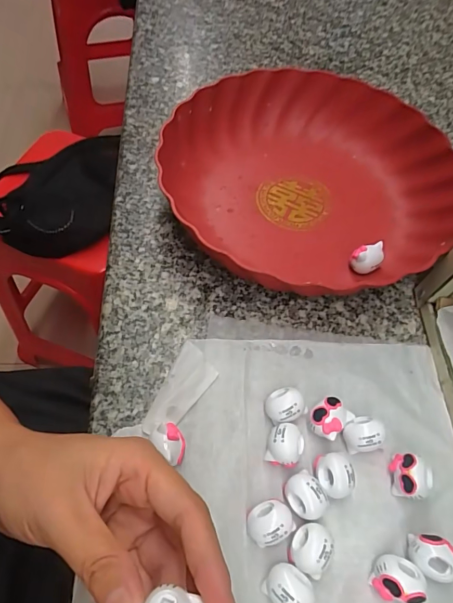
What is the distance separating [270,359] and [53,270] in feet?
1.641

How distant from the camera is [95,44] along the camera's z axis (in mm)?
1682

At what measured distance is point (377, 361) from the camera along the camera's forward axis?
0.290 m

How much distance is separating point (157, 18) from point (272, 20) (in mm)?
148

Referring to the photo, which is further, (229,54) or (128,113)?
(229,54)

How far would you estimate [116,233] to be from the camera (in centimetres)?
33.9

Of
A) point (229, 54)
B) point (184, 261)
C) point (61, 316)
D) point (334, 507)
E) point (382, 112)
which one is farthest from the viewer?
point (61, 316)

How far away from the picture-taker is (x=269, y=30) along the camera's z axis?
0.533 meters

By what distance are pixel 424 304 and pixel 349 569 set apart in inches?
7.68

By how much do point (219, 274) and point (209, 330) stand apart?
0.054 metres

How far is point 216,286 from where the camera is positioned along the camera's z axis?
0.319 m

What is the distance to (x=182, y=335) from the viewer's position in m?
0.293

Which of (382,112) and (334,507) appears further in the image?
(382,112)

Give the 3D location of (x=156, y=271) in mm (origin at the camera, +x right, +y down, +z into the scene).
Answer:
(-57, -23, 321)

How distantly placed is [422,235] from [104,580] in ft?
1.090

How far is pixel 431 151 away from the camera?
37.1 cm

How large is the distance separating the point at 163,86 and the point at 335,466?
0.426 m

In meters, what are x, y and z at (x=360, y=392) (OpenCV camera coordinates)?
(0.091, 0.063, 0.277)

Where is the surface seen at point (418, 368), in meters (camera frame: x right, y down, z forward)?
(0.137, 0.049, 0.292)

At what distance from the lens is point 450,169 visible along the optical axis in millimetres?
353

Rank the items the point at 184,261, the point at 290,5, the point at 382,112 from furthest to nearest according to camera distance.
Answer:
the point at 290,5, the point at 382,112, the point at 184,261

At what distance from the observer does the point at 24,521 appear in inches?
5.65

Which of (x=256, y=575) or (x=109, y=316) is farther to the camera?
(x=109, y=316)
